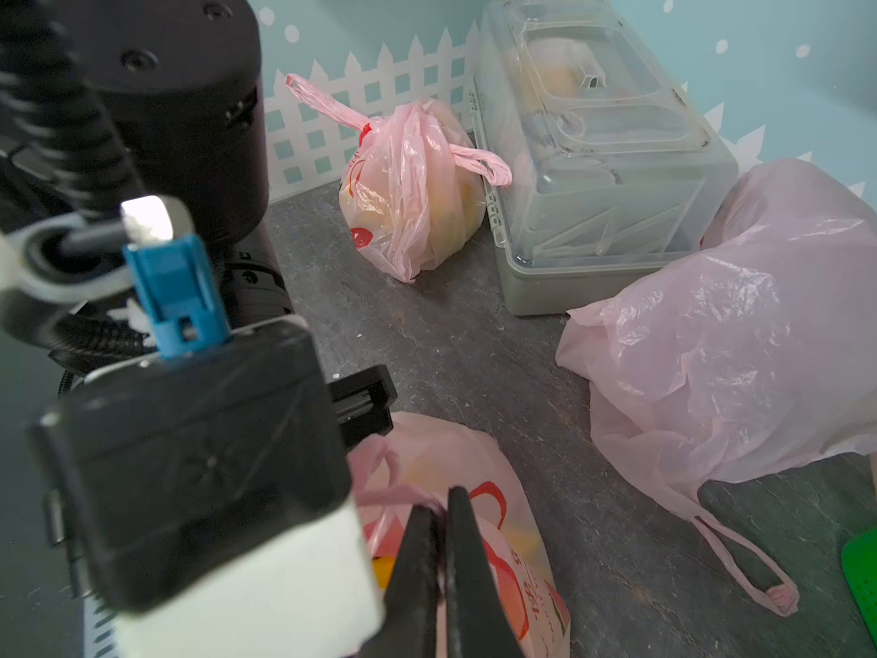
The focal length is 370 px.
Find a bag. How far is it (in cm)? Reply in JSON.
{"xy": [412, 188], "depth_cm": 43.9}
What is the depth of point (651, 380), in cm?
33.0
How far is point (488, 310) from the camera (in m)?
0.519
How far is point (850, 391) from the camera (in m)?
0.287
